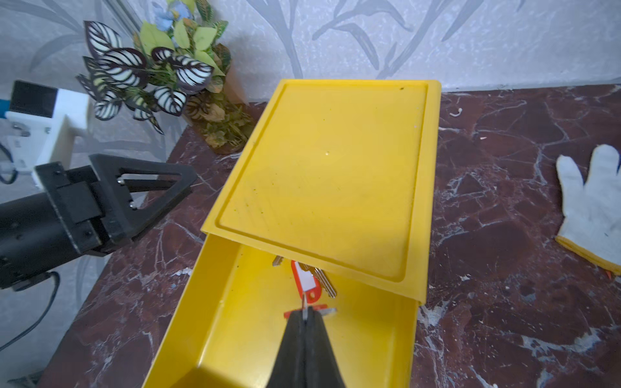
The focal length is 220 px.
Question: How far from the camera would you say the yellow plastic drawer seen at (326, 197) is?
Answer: About 19.1cm.

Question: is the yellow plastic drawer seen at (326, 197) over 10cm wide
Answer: yes

